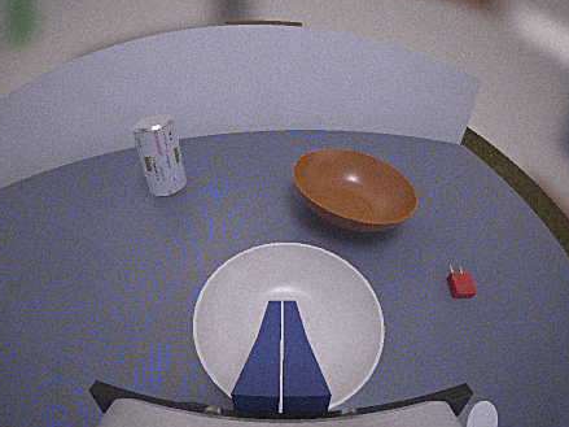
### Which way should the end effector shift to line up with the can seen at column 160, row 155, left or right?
I'd say left.

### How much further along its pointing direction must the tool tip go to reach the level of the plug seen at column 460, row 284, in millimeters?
127 mm.

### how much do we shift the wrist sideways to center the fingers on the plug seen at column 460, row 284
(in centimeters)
Looks like 23.4 cm to the right.

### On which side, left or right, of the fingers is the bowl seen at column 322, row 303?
I'd say right.

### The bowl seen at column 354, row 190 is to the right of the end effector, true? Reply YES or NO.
YES

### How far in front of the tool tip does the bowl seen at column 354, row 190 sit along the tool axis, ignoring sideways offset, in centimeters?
Around 29.6 cm forward.

